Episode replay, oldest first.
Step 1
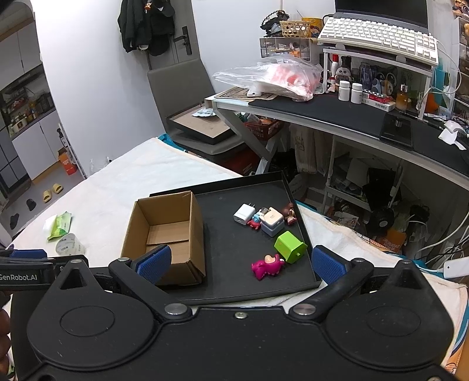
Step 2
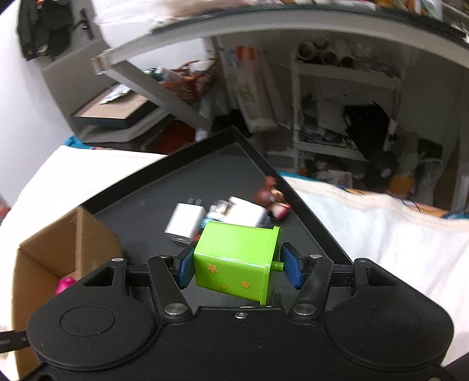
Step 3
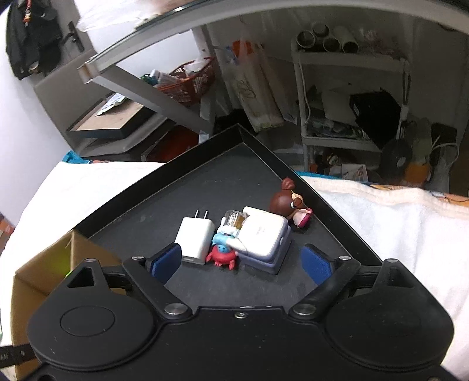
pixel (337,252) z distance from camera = 0.19 m.
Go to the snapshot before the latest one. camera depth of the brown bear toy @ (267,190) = 0.24 m.
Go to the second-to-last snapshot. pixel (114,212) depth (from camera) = 0.31 m.
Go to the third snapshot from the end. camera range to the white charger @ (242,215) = 0.52 m.
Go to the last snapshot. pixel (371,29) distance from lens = 0.34 m.
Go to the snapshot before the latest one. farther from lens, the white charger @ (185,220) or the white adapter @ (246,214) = The white charger.
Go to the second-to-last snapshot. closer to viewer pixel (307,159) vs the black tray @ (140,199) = The black tray @ (140,199).
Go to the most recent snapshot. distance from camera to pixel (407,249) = 0.16 m.
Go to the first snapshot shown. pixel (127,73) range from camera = 1.44 m.
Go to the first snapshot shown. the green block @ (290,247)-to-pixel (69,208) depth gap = 0.26 m.
